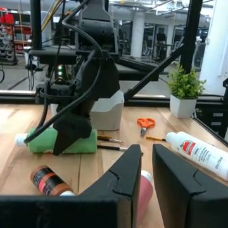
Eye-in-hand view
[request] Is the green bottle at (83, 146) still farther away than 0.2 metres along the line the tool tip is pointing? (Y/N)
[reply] Y
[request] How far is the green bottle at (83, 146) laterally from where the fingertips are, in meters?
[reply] 0.101 metres left
